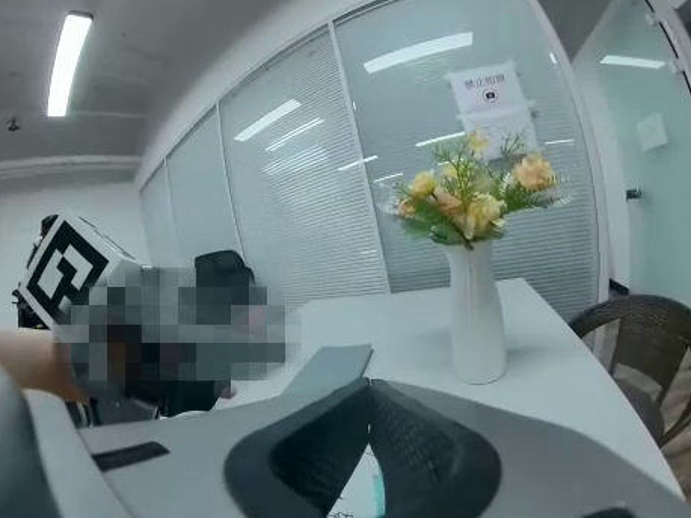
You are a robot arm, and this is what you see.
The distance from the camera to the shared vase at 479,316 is 313 millimeters.
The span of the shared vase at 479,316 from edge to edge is 76 millimeters.
